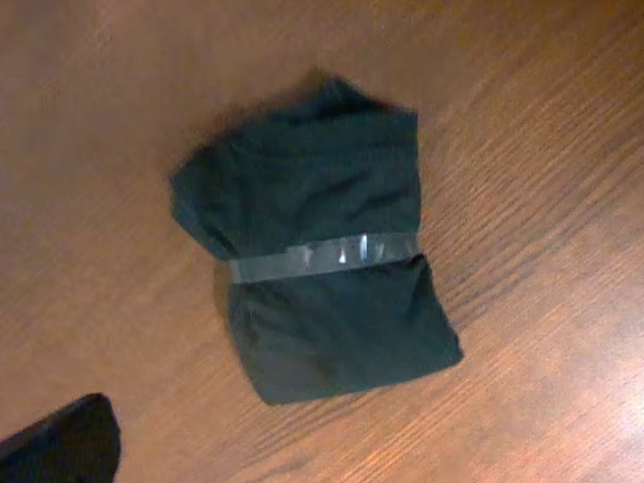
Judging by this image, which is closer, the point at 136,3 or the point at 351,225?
the point at 351,225

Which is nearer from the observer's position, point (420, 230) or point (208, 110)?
point (420, 230)

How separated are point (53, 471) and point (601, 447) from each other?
0.272m

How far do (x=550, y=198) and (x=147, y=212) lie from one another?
0.232 metres

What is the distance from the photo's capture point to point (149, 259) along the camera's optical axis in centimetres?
31.9

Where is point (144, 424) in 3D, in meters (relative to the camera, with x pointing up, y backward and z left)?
(-0.110, -0.321, 0.106)

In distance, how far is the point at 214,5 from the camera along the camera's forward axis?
308mm

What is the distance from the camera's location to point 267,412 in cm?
30.4

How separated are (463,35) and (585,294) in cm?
15.4

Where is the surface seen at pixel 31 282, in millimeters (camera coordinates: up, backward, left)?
(-26, -337, 181)

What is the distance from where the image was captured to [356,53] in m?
0.289

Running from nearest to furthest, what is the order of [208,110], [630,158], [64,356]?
[630,158]
[208,110]
[64,356]

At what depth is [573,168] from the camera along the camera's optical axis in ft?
0.866

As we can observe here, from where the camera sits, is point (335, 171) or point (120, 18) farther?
point (120, 18)

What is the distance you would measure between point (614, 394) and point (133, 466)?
280mm

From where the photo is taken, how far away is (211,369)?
1.020 ft

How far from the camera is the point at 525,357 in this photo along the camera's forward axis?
0.271 m

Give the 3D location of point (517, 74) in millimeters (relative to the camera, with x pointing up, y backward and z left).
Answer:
(90, -270, -106)

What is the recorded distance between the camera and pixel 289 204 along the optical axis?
0.289 metres

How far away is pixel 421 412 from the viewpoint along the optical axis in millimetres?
284

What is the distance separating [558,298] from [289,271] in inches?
5.76

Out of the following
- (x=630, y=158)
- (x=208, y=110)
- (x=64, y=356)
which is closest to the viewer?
(x=630, y=158)

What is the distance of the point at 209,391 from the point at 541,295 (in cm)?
19.7
